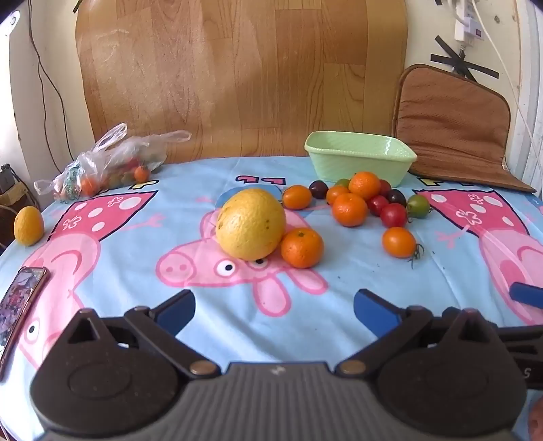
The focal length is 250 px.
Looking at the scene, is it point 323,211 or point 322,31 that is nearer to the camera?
point 323,211

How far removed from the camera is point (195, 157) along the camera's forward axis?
0.503 meters

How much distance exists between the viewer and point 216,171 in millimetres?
417

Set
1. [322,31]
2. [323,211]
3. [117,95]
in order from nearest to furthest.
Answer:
[323,211] < [322,31] < [117,95]

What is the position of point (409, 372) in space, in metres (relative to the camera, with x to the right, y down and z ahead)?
(0.033, 0.035, 0.051)

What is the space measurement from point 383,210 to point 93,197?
472 millimetres

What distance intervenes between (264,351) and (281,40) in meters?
0.493

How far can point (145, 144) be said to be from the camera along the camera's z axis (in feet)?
1.316

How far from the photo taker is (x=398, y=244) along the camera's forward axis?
0.212m

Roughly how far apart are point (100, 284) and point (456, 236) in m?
0.386

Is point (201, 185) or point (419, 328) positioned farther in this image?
point (201, 185)

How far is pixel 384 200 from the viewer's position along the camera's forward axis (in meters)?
0.269

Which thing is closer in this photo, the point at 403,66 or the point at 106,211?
the point at 106,211

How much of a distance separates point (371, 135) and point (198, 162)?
34.5 cm

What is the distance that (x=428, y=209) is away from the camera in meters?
0.264

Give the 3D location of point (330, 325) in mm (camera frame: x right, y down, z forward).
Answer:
(37, 66, 169)

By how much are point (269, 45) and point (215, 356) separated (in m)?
0.497

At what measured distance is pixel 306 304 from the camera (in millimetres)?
186

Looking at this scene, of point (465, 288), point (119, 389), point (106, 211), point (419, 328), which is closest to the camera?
point (119, 389)

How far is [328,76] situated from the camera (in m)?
0.424

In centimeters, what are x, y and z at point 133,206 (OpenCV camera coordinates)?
(-21.3, -4.0, 32.9)

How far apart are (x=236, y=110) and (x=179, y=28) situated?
0.756 feet

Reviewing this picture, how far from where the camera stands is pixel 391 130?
1.589ft
